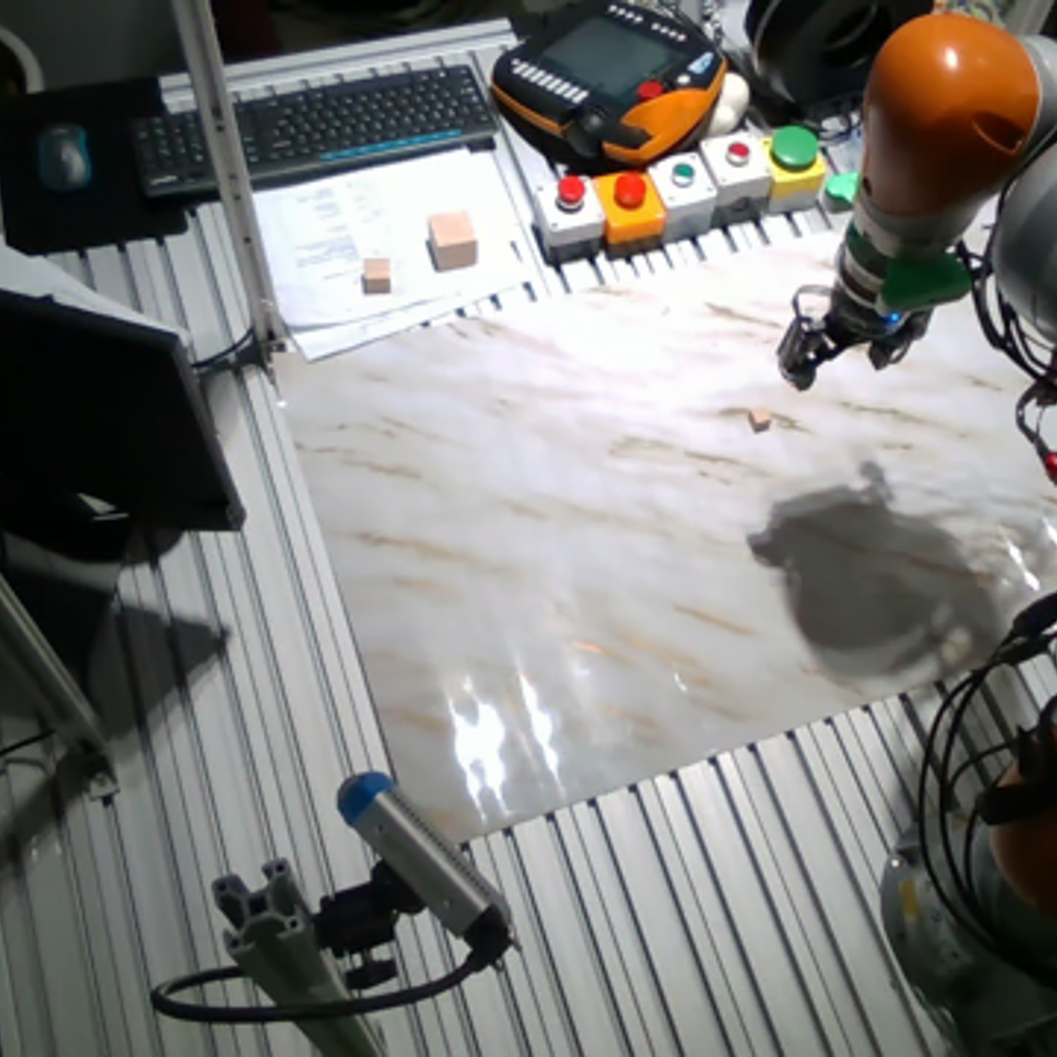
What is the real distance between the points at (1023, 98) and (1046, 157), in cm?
11.3
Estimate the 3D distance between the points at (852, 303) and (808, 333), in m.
0.053
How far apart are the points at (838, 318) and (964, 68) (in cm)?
31.6
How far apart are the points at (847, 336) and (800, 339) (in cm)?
4.8
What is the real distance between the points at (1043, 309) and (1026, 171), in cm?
9.6
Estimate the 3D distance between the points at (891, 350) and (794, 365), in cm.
11.4
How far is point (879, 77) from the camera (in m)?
0.991
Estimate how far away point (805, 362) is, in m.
1.281
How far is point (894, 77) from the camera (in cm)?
97.3
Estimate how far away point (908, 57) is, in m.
0.961
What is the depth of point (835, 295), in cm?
122.1
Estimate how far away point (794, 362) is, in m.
1.265
